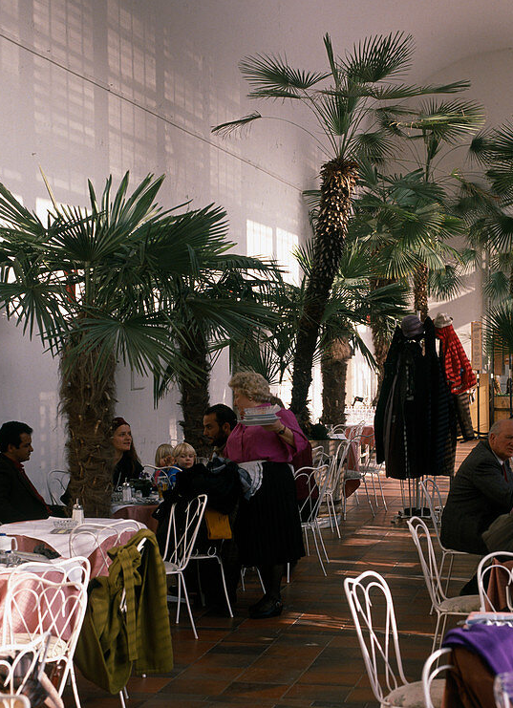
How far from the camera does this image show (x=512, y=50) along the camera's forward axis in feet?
61.2

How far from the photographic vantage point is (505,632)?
8.08 feet

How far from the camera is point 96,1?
27.0 feet

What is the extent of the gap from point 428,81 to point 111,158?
11405 millimetres

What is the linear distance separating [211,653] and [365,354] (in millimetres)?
3908

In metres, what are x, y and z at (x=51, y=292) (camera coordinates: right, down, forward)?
(-1.10, -0.33, 5.50)

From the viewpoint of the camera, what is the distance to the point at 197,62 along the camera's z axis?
10440 millimetres

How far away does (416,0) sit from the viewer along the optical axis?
47.0 ft

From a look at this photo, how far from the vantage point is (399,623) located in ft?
18.5

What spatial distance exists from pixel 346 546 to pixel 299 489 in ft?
3.93

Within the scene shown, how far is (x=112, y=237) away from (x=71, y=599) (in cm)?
207

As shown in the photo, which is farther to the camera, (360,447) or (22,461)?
(360,447)

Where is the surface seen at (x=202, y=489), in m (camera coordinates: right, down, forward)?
(-0.30, 0.75, 5.65)

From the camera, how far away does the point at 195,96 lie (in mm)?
10487

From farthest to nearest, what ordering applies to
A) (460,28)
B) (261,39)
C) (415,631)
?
(460,28)
(261,39)
(415,631)

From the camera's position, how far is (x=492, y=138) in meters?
17.8

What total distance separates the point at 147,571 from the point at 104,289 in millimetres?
1683

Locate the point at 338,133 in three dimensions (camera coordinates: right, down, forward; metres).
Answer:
(0.73, -1.95, 9.13)

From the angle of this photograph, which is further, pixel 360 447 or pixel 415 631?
pixel 360 447

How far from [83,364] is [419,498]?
5.01 metres

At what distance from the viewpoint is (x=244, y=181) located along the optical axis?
12270 mm

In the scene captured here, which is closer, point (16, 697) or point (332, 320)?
point (16, 697)

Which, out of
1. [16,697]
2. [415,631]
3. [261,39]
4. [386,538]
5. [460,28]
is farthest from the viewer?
[460,28]
